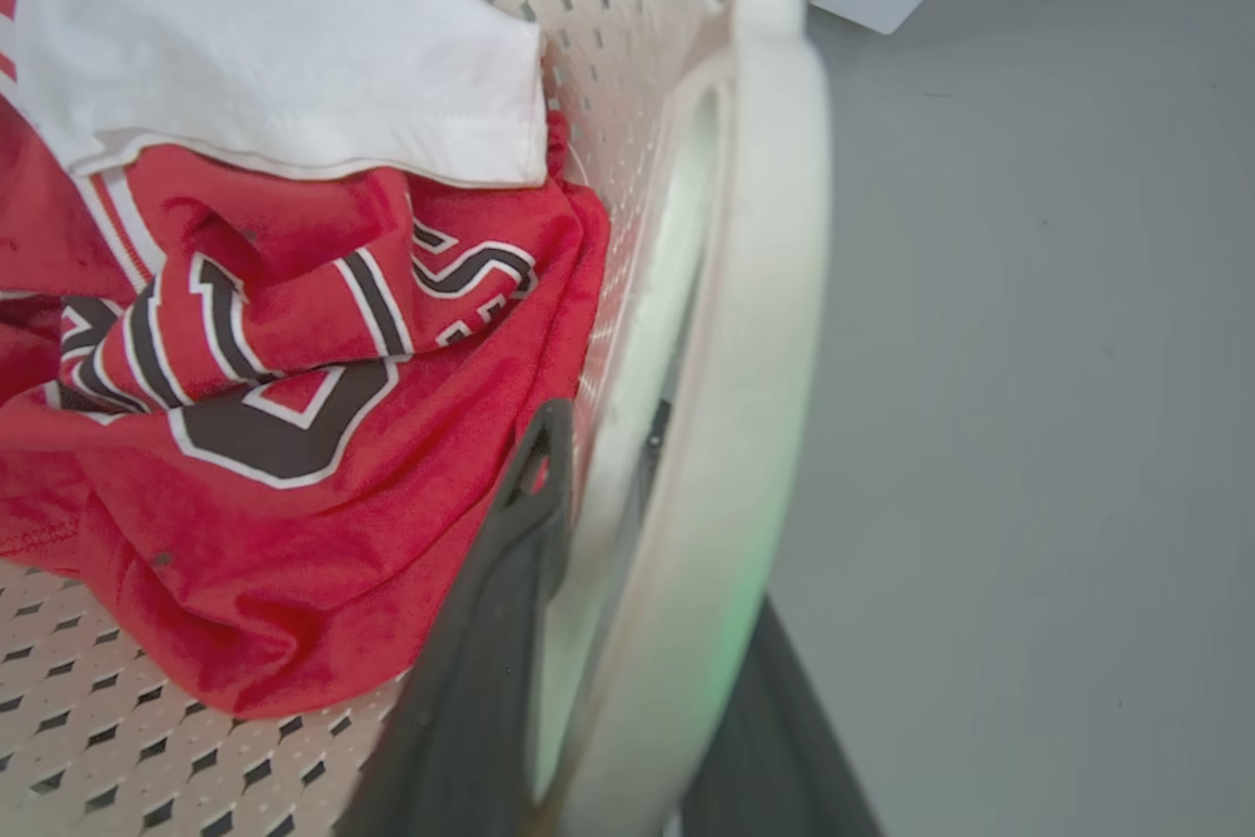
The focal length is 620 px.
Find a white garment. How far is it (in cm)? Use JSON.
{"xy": [288, 53], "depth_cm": 16.2}
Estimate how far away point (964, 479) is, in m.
0.400
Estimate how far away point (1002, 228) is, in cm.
43.6
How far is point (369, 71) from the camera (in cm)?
16.8
